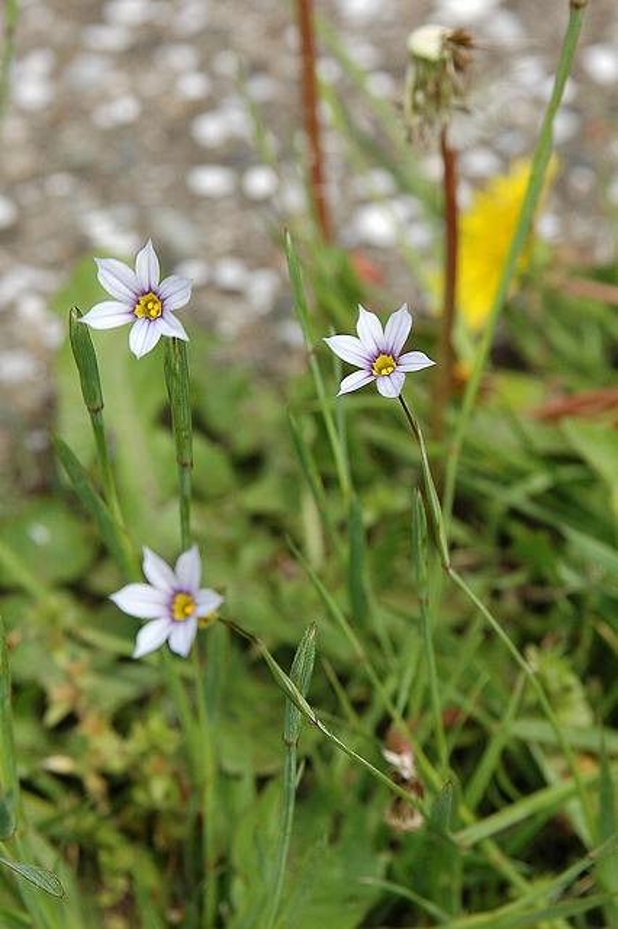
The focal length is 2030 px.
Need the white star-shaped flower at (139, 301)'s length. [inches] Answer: 0.6 in
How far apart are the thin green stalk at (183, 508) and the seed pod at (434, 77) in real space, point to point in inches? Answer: 3.3 in
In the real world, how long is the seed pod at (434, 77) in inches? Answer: 0.7 in
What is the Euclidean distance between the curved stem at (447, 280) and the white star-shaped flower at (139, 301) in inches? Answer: 4.2 in
